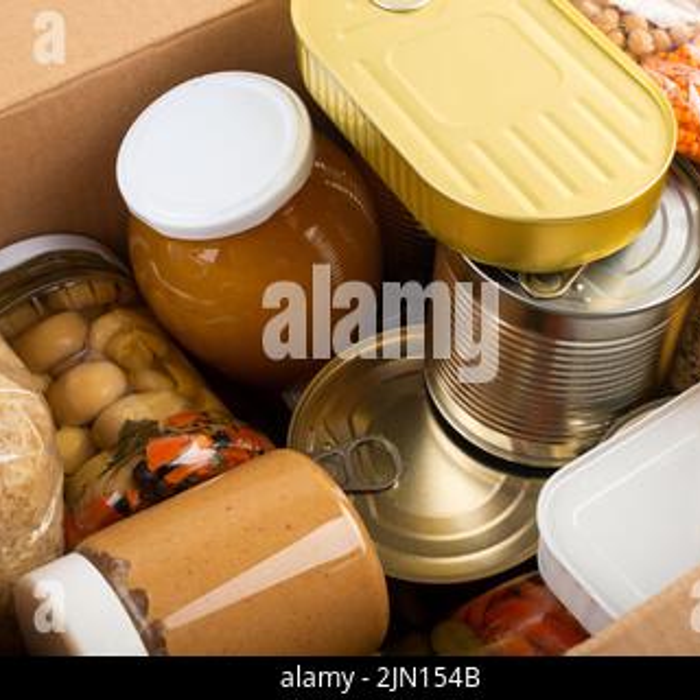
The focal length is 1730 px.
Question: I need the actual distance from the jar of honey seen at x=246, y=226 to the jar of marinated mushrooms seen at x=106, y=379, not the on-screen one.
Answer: 79 millimetres.

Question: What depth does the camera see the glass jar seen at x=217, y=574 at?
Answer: 497 millimetres.

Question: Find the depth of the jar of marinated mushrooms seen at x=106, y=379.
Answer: 588 millimetres.

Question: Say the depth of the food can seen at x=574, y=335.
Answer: 527 millimetres.

